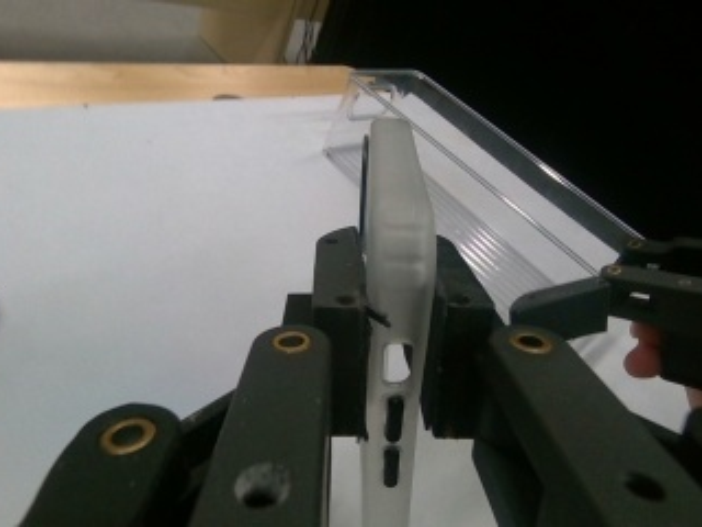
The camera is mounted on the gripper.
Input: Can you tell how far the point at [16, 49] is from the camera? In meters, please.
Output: Around 1.445 meters.
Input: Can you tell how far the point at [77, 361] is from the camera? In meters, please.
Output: Around 0.207 meters.
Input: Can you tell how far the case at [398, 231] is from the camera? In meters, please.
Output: Around 0.088 meters.
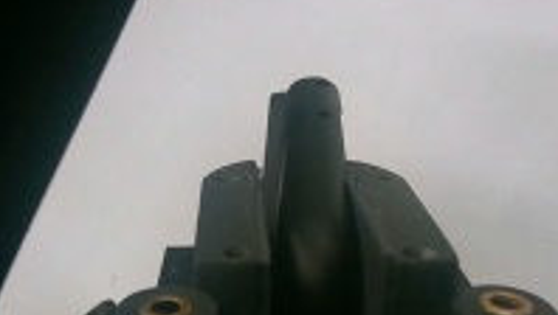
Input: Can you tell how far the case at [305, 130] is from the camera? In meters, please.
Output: Around 0.121 meters.
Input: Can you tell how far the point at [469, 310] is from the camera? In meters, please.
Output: Around 0.072 meters.
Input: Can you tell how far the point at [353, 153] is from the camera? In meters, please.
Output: Around 0.279 meters.
